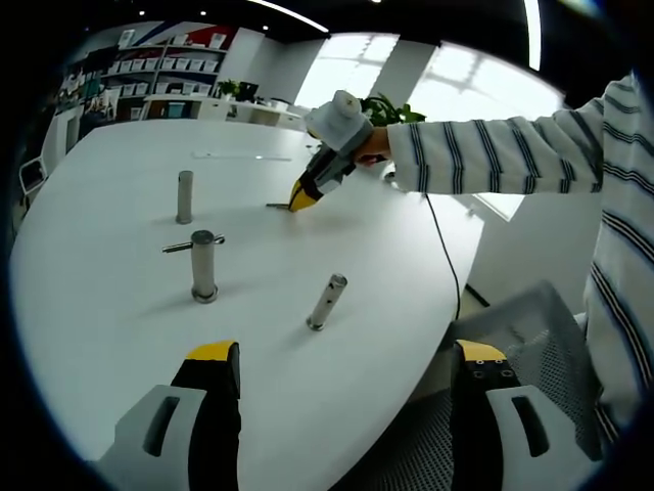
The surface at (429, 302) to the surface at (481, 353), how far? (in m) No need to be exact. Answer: It comes to 0.23 meters.
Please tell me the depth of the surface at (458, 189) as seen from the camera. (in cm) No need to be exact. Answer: 26 centimeters, roughly.
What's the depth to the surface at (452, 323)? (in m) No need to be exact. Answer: I'd estimate 0.28 meters.
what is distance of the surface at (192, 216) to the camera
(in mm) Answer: Roughly 236 millimeters.
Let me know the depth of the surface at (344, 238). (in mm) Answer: 347 millimeters or so.
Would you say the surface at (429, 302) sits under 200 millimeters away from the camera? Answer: No.
